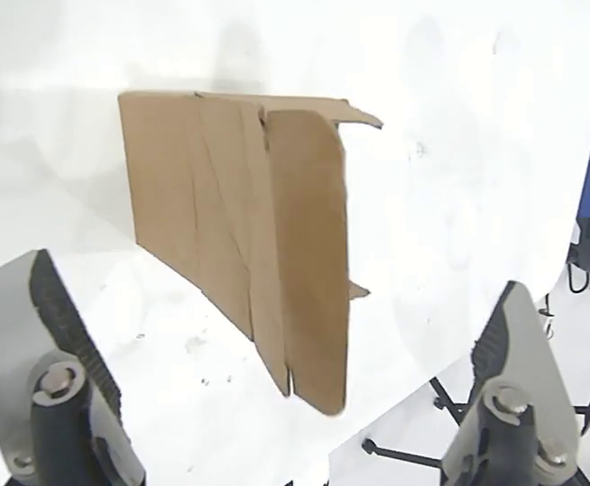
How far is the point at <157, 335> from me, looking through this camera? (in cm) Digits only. 26.9
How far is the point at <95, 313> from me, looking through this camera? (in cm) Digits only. 23.9
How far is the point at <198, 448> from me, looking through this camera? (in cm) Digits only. 31.4
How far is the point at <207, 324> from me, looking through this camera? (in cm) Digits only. 29.0
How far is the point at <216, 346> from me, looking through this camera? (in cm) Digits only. 30.1
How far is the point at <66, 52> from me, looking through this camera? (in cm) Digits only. 19.8
